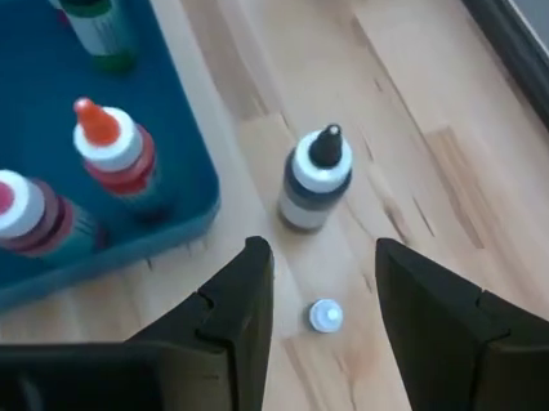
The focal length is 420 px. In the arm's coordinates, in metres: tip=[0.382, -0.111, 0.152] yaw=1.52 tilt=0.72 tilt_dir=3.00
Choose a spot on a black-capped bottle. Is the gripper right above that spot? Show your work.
Black-capped bottle: pixel (317, 179)
Where the gripper would land: (281, 301)
Error right in the picture ≈ 0.010 m
Error up in the picture ≈ 0.048 m
Picture right, in the arm's axes = (cos(yaw), sin(yaw)) = (cos(1.52), sin(1.52)) = (0.051, 0.999)
Picture up, in the arm's axes = (-sin(yaw), cos(yaw)) = (-0.999, 0.051)
Move = error right × picture right + error up × picture up = 0.010 × (0.051, 0.999) + 0.048 × (-0.999, 0.051) = (-0.047, 0.012) m
Target = tip + move = (0.382, -0.111) + (-0.047, 0.012) = (0.335, -0.099) m
Distance to move = √((-0.047)² + 0.012²) = 0.049 m
Lined up (within 0.02 m)? 0.049 ≥ 0.02, so no
